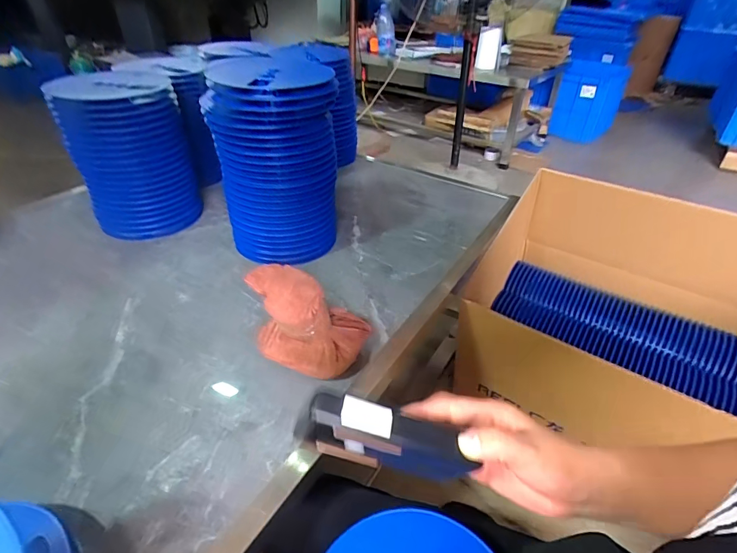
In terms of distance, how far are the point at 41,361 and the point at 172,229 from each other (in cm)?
31.8

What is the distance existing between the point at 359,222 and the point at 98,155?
17.31 inches

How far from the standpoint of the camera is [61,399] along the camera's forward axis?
1.509 ft

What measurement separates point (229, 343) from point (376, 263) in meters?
0.27

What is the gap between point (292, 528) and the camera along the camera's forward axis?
16.75 inches

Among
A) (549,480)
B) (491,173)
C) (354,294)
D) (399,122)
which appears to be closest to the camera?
(549,480)

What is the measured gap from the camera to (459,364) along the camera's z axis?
883 millimetres

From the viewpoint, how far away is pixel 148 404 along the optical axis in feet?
1.53

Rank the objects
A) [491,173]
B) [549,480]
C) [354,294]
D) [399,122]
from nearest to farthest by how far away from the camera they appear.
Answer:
[549,480]
[354,294]
[491,173]
[399,122]

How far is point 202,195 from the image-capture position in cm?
85.3

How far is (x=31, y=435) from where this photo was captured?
428mm

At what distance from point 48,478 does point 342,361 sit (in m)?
0.30

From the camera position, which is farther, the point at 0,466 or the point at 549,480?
the point at 0,466

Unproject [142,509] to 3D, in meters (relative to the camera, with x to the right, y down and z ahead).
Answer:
(-0.201, 0.207, 0.375)

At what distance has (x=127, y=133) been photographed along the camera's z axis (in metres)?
0.66

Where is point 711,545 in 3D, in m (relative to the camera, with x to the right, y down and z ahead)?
(0.181, 0.142, 0.222)

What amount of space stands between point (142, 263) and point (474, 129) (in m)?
1.98

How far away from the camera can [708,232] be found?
1001 millimetres

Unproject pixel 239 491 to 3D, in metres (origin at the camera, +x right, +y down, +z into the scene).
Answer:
(-0.120, 0.200, 0.393)

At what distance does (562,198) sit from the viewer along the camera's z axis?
967mm

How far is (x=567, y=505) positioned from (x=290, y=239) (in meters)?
0.51

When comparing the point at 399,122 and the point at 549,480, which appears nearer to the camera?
the point at 549,480

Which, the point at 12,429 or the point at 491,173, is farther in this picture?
the point at 491,173
